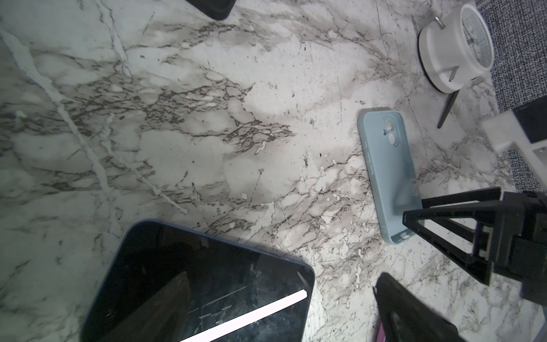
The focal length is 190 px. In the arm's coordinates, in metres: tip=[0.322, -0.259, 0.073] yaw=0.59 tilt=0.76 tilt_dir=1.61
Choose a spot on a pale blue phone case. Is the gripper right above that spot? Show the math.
Pale blue phone case: pixel (388, 158)
Where the gripper would land: (245, 259)
Offset right in the picture ≈ 0.187 m
Offset up in the picture ≈ 0.094 m
Picture right, in the arm's axes = (cos(yaw), sin(yaw)) = (cos(0.59), sin(0.59)) = (0.831, 0.556)
Picture up, in the arm's axes = (-sin(yaw), cos(yaw)) = (-0.556, 0.831)
Move = offset right · picture right + offset up · picture up = 0.187 · (0.831, 0.556) + 0.094 · (-0.556, 0.831) = (0.103, 0.182) m
Goal = tip + move = (0.322, -0.259) + (0.103, 0.182) = (0.425, -0.077) m
Distance to move = √(0.103² + 0.182²) = 0.209 m
Lined up (within 0.02 m)? 0.209 ≥ 0.02, so no
